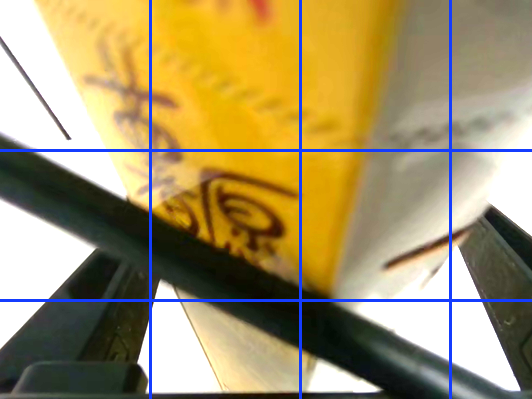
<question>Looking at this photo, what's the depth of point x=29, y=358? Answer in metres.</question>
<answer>0.063 metres</answer>
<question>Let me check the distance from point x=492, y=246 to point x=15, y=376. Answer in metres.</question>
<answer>0.108 metres</answer>
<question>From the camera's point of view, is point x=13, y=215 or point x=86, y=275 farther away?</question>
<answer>point x=13, y=215</answer>
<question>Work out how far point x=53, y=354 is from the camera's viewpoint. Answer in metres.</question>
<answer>0.064 metres</answer>
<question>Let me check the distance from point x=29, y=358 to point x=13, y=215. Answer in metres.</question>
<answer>0.250 metres</answer>
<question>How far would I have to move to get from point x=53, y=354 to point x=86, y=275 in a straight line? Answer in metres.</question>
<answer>0.021 metres</answer>
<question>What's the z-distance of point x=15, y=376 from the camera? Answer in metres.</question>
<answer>0.061 metres</answer>
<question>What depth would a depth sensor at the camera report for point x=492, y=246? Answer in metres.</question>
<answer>0.092 metres</answer>
